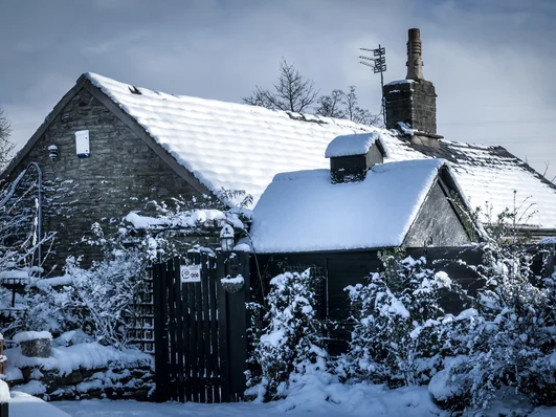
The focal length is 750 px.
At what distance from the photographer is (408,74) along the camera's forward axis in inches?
968

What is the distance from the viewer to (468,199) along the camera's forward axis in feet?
40.0

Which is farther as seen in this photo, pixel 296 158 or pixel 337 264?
pixel 296 158

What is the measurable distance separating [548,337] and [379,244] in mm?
3300

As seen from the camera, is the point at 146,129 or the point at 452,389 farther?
the point at 146,129

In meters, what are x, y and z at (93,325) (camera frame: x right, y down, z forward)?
(-3.10, 1.96, 12.64)

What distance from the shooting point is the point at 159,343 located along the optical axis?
11.5 m

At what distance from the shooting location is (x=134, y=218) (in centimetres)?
1207

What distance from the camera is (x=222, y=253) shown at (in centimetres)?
1088

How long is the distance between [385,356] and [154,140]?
7288mm

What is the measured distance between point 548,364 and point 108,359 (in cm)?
648

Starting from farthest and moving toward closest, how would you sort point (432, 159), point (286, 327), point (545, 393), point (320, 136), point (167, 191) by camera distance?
point (320, 136) > point (167, 191) > point (432, 159) > point (286, 327) > point (545, 393)

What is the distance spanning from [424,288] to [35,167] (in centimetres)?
1097

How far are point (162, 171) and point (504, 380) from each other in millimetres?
8750

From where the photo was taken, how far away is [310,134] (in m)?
19.8

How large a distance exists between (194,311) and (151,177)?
5009 millimetres

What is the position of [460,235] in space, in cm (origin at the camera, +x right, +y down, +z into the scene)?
(335, 49, 1374)

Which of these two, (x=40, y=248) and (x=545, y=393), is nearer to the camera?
(x=545, y=393)

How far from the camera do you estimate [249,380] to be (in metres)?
10.5

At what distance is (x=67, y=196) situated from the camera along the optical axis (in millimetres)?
16767

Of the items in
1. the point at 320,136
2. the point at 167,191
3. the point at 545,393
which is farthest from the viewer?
the point at 320,136

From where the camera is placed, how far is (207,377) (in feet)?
36.0

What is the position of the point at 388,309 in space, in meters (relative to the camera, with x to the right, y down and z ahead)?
(1.43, 1.30, 9.63)
